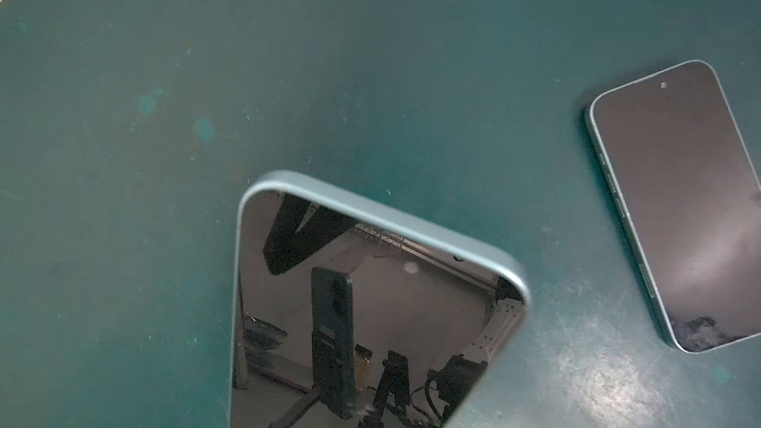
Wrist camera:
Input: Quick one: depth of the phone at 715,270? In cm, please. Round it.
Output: 22 centimetres.
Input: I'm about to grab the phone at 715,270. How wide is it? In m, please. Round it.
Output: 0.08 metres.
